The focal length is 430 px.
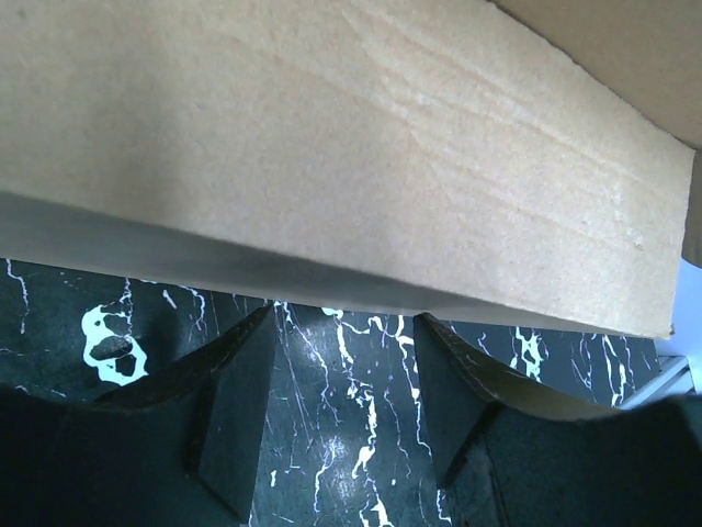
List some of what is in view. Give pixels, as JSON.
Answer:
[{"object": "box panel", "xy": [362, 144]}]

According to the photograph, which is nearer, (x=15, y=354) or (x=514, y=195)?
(x=514, y=195)

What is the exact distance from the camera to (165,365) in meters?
0.22

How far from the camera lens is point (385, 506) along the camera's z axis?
0.27 m

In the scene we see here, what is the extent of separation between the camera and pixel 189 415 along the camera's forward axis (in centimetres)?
6.9

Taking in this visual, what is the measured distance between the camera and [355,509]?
26.2 cm

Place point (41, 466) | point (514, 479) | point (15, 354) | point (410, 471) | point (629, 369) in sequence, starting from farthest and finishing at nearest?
1. point (629, 369)
2. point (410, 471)
3. point (15, 354)
4. point (514, 479)
5. point (41, 466)

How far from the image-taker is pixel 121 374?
0.20 metres

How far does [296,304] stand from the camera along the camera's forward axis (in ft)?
0.87

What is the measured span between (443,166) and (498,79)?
0.03 meters

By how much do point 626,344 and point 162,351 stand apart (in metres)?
0.49

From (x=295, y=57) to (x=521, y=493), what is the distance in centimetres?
7.8

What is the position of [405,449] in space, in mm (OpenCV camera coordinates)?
(36, 124, 290)

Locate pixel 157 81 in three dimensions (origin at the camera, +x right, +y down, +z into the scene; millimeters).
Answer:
(-30, -28, 64)

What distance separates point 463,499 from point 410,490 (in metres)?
0.23

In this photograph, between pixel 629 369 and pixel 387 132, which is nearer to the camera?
pixel 387 132

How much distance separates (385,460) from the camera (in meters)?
0.28

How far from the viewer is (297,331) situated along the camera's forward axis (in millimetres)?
261
